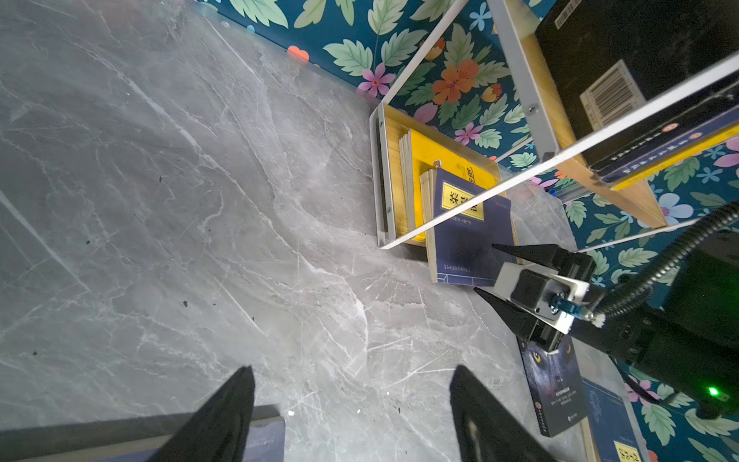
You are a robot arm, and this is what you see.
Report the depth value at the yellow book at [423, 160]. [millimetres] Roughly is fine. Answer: 350 mm
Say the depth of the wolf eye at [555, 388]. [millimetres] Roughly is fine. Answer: 421 mm
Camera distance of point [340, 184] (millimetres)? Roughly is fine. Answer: 335 mm
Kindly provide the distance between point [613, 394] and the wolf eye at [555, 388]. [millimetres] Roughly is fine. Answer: 254 mm
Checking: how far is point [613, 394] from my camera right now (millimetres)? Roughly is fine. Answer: 538 mm
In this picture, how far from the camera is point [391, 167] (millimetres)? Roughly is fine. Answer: 340 mm
